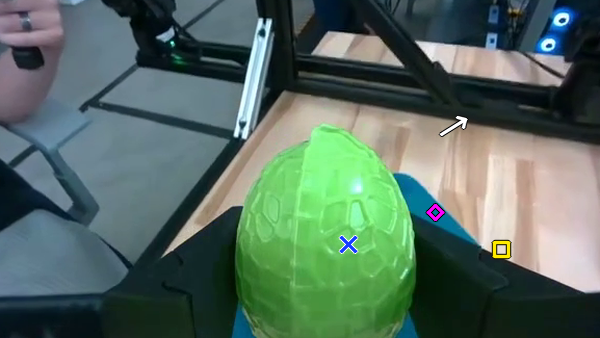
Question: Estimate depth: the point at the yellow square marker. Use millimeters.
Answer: 300

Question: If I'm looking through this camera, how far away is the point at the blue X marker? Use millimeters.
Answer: 73

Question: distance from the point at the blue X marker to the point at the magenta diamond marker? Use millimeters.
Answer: 204

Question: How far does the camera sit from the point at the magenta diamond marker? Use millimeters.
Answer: 255

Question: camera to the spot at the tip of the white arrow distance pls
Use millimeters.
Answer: 408

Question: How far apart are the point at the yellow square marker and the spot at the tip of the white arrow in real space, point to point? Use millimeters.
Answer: 171

